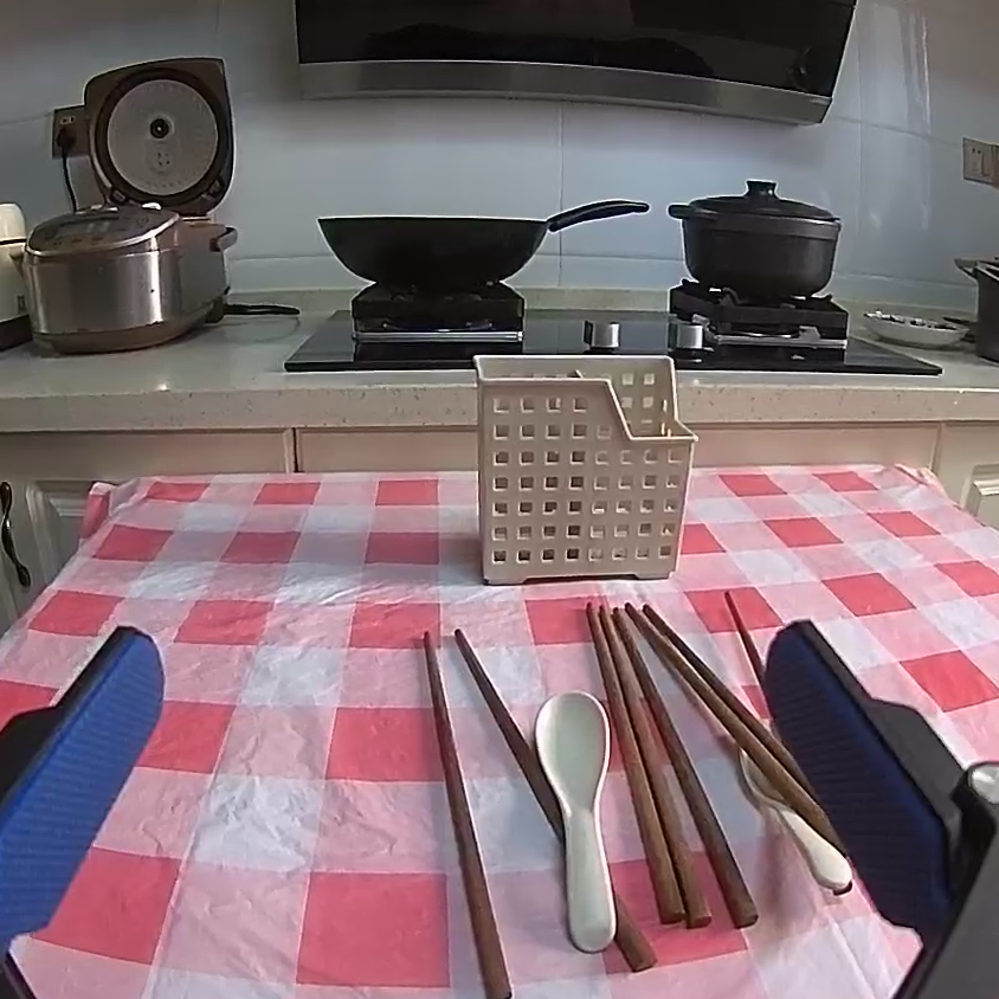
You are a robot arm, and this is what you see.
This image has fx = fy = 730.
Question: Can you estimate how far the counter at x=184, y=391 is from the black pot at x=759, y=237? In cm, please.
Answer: about 72.1 centimetres

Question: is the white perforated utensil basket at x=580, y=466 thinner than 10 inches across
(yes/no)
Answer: yes

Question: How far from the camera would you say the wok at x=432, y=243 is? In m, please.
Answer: about 0.850 metres

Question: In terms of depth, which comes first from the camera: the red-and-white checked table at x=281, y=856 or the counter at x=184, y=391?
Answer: the red-and-white checked table

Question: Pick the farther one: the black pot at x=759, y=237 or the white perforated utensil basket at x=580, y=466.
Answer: the black pot

